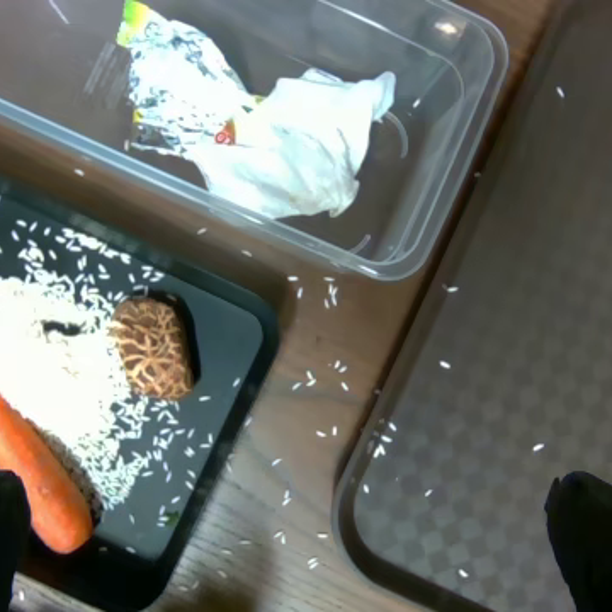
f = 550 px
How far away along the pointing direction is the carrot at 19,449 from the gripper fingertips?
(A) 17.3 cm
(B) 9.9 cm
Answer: A
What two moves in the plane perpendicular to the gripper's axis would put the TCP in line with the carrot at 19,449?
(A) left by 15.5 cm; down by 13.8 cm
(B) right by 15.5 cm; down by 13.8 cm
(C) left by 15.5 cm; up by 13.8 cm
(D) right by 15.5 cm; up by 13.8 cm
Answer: A
